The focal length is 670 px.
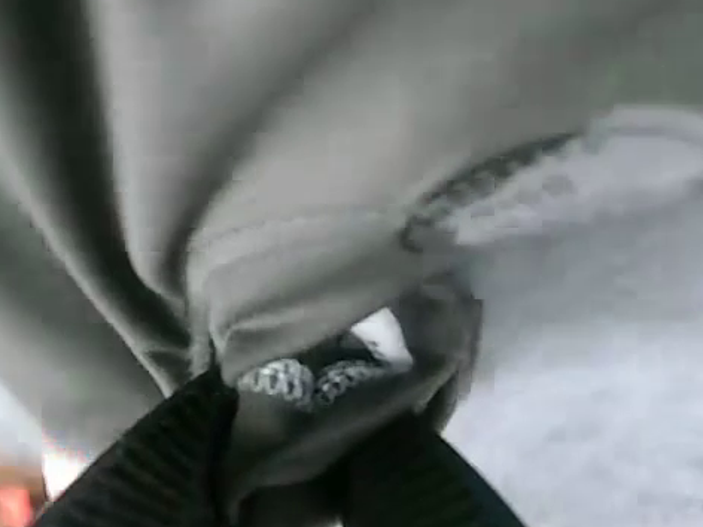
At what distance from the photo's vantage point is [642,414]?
0.497ft

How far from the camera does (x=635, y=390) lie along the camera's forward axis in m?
0.145

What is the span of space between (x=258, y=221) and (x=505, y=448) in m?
0.099

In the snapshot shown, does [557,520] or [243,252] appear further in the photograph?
[557,520]

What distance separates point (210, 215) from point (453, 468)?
0.205ft

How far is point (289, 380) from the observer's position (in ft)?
0.384

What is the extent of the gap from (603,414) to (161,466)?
0.103 metres

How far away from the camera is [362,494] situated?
98 millimetres

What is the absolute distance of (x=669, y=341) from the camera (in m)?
0.130

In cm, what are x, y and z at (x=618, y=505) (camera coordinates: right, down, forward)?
(7.4, 6.7, 18.8)

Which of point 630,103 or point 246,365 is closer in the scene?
point 630,103

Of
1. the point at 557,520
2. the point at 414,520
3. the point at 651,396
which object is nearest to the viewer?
the point at 414,520

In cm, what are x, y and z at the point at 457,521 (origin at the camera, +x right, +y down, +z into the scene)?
(1.4, 3.5, 9.0)

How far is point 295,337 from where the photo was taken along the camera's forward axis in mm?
121

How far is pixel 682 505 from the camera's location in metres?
0.179

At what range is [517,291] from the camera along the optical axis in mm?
129

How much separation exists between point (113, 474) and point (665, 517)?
0.514 ft

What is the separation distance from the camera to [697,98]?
0.303 feet

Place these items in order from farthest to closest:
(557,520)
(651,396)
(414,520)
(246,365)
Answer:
(557,520) → (651,396) → (246,365) → (414,520)

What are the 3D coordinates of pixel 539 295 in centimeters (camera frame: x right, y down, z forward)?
(3.5, 0.6, 12.9)

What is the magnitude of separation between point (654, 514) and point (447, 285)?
110 mm
